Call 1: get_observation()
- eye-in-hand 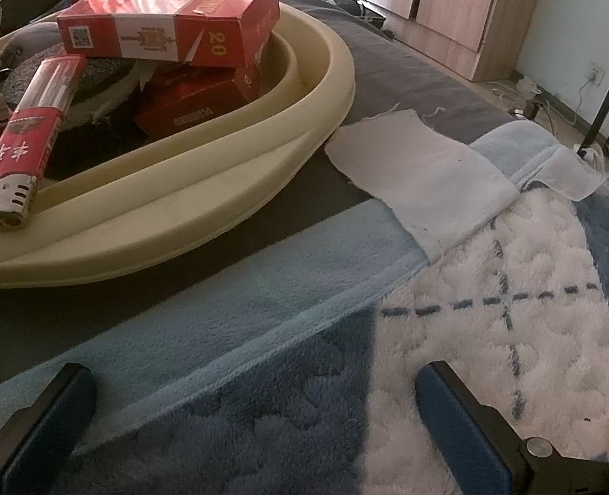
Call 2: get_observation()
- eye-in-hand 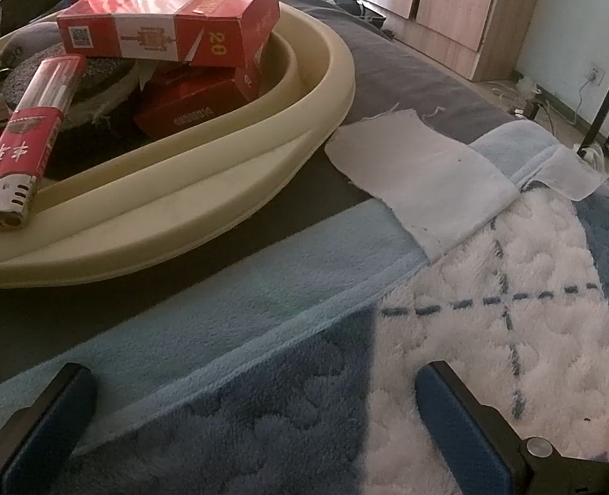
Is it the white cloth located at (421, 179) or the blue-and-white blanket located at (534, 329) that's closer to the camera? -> The blue-and-white blanket.
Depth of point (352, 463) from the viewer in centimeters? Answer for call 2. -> Approximately 10.6 centimeters.
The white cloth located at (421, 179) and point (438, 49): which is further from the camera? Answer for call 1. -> Point (438, 49).
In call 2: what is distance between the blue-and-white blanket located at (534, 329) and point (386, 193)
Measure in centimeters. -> Approximately 9.3 centimeters.
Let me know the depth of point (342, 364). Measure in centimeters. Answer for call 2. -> Approximately 13.1 centimeters.
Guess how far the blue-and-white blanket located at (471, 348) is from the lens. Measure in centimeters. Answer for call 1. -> Approximately 13.6 centimeters.
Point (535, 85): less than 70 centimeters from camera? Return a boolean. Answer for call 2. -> False
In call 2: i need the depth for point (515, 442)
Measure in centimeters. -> Approximately 7.5 centimeters.
